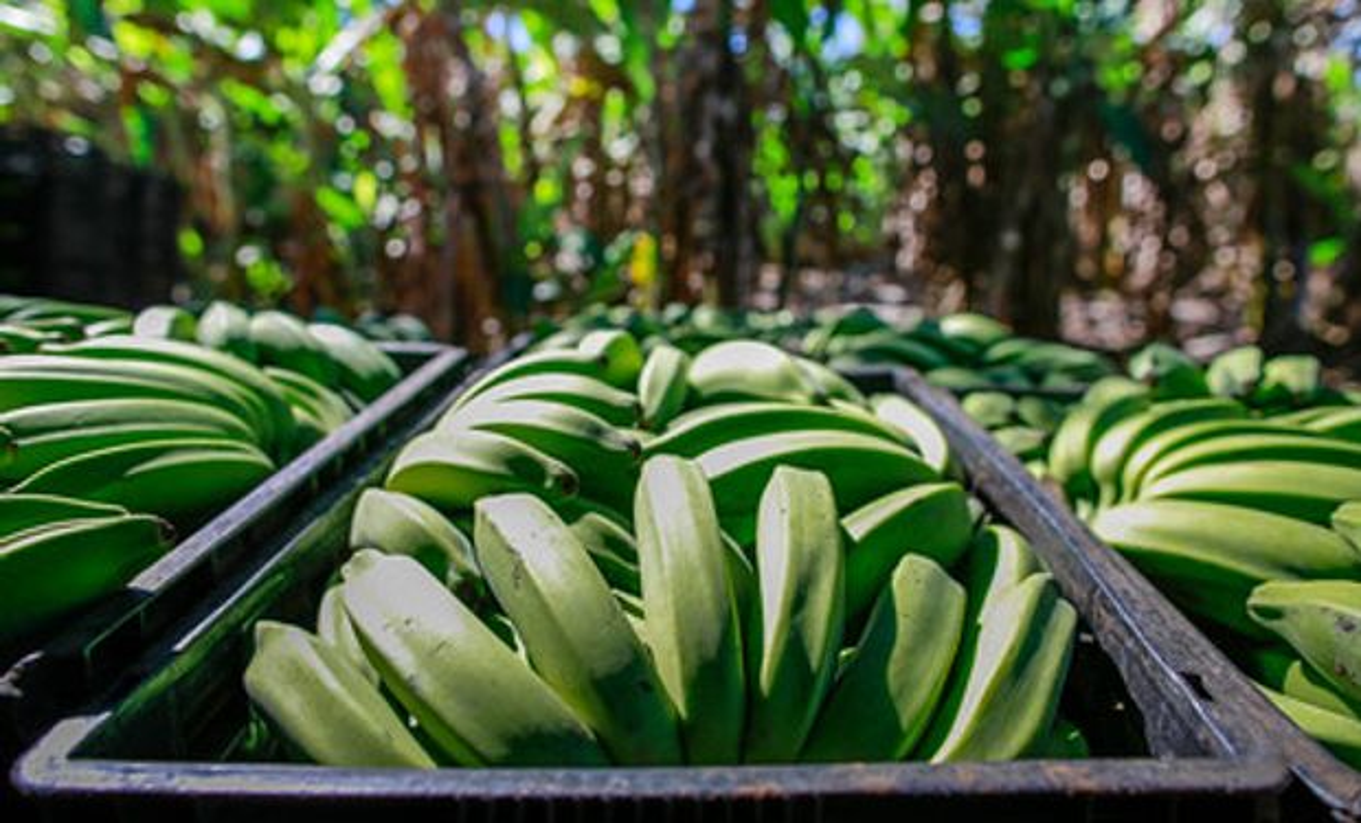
Question: Longest visible extent of the banana bunch at <672, 580>? I need it in cm. Leave out the unit.
Answer: 26.0

Question: Estimate the distance between the camera and the banana bunch at <672, 580>. I need it in cm. Leave out the unit.
Answer: 42.8

Question: Could you tell me how far apart the green banana at <690, 606> and the banana bunch at <672, 580> really are? I need it in cm. Leave out the unit.
Answer: 1.5

Question: How long does the plastic container lip at <734, 784> measure from end to end? I need it in cm. Leave out the unit.
Answer: 32.7

Question: Determine whether the plastic container lip at <734, 784> or the green banana at <690, 606> is closer to the camera.
Answer: plastic container lip

